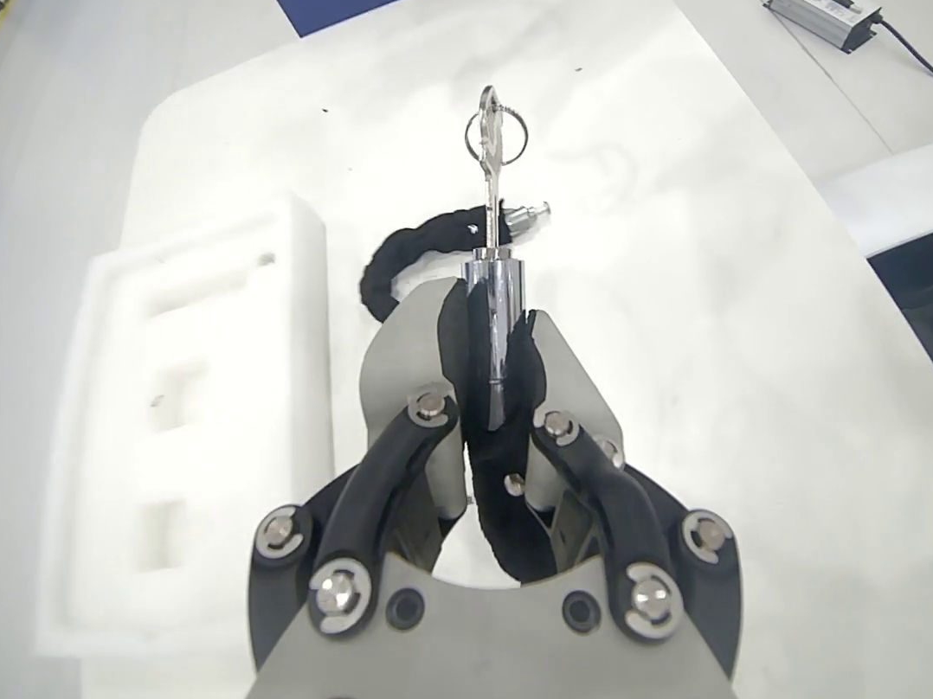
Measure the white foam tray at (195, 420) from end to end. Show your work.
True size ≈ 30.1 cm
Opposite edges: (179, 651), (205, 227)
Size in pixels = √((205 - 179)² + (651 - 227)²) = 425 px
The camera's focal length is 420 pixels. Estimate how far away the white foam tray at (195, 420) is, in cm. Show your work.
Depth = focal length · true size / size in pixels = 420 · 30.1 / 425 = 29.7 cm
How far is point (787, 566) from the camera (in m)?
0.211
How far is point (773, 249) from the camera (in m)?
0.277
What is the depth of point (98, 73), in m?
1.722
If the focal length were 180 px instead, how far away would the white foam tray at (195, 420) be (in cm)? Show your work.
Depth = focal length · true size / size in pixels = 180 · 30.1 / 425 = 12.7 cm
